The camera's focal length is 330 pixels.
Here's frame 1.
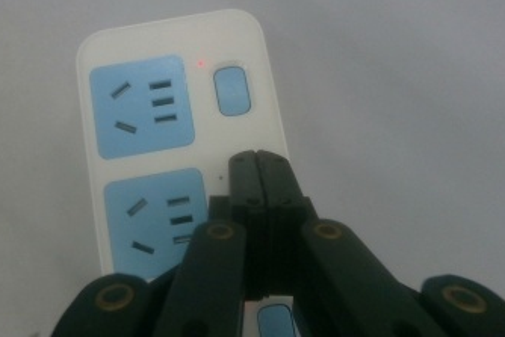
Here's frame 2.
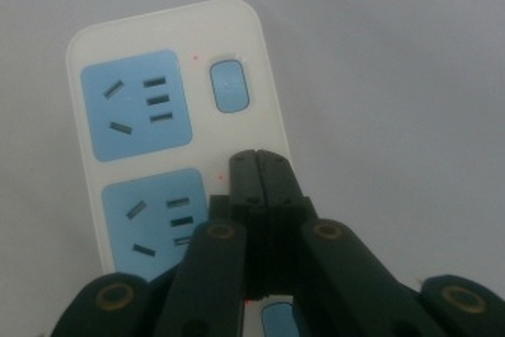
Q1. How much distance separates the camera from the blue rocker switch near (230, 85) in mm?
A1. ~114 millimeters

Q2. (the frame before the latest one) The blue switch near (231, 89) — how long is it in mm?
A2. ~19 millimeters

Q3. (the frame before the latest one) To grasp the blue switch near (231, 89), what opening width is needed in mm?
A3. ~11 millimeters

